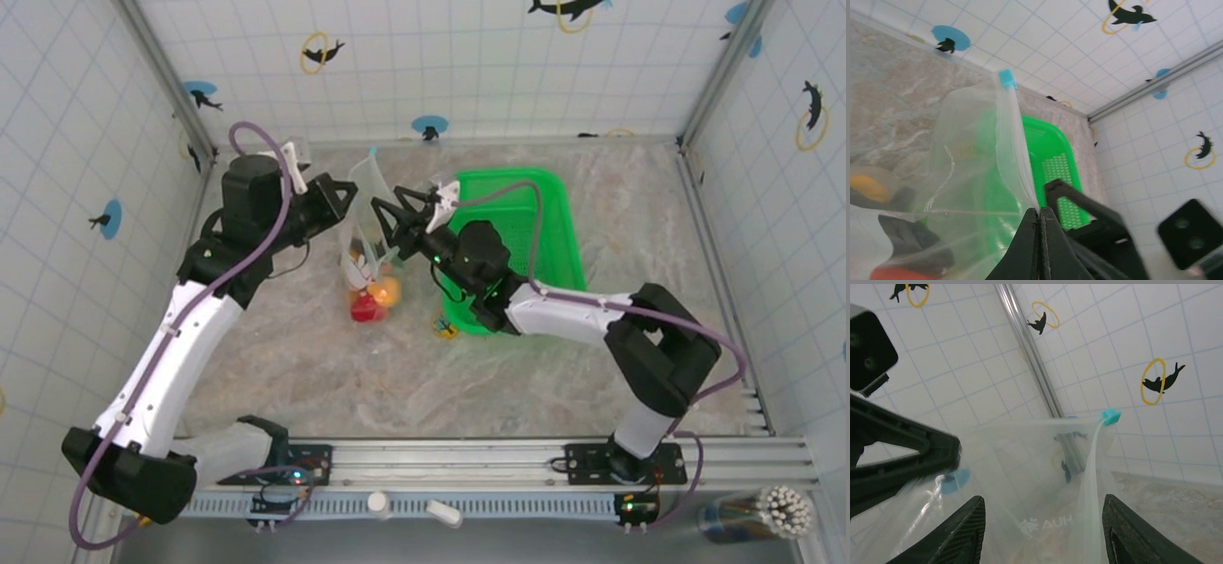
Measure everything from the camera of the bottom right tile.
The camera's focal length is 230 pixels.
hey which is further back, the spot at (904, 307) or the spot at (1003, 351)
spot at (1003, 351)
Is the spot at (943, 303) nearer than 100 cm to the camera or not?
yes
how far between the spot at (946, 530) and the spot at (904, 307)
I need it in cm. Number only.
62.9
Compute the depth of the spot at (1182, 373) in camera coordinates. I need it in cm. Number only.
44.4
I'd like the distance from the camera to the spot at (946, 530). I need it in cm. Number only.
6.5
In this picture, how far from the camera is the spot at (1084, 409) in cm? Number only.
68.2
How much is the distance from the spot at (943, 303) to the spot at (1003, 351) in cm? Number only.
19.5
